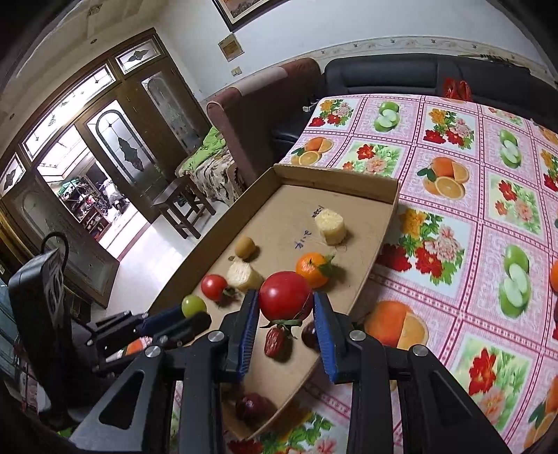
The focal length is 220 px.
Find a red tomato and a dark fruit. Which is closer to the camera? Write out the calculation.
Red tomato: pixel (285, 292), depth ≈ 11.3 cm
Dark fruit: pixel (309, 335), depth ≈ 16.6 cm
Comparison: 11.3 < 16.6
Closer to the camera: red tomato
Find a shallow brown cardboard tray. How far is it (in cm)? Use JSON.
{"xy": [276, 210], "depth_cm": 31.7}
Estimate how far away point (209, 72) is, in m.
2.04
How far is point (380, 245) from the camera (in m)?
0.18
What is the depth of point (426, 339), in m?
0.14
